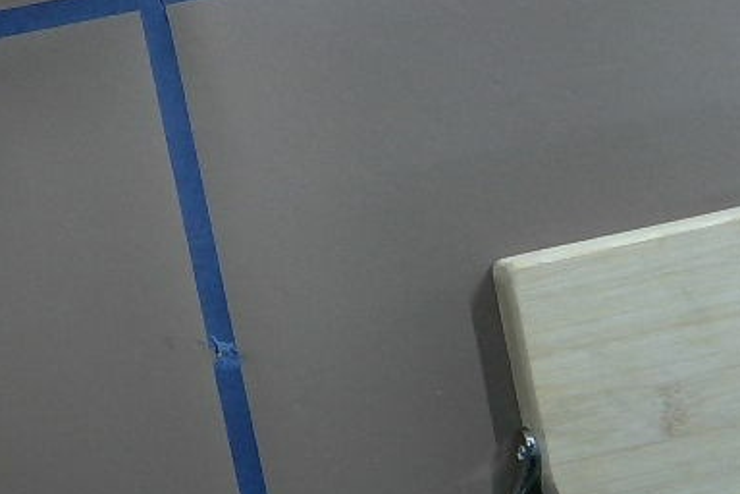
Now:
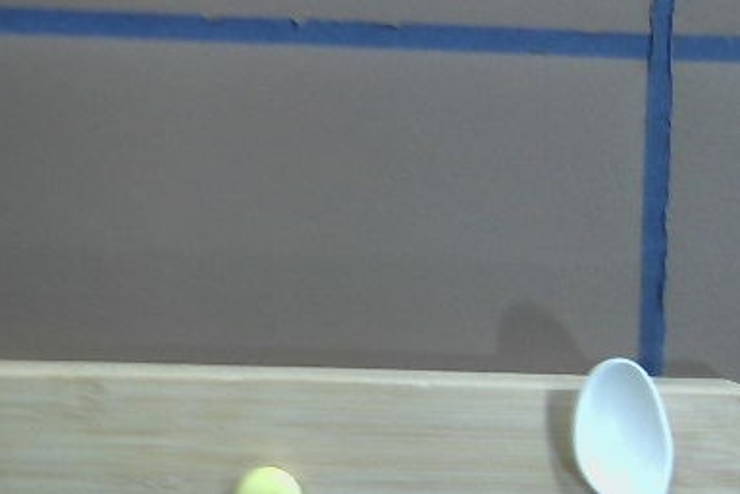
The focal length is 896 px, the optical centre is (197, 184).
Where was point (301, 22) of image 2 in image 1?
out of view
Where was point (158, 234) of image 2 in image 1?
out of view
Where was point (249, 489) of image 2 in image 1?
out of view
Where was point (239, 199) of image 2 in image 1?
out of view
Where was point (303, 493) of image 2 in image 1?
out of view
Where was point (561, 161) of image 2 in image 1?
out of view
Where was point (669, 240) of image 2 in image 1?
out of view
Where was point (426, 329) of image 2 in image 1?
out of view
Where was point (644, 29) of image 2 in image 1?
out of view
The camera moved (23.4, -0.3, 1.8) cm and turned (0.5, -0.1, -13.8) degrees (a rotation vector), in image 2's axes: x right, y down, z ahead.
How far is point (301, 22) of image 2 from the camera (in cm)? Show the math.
Match in image 1: out of view, so can't triangulate
Depth: about 32.5 cm
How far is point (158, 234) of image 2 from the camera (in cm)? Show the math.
Match in image 1: out of view, so can't triangulate
Depth: about 32.1 cm
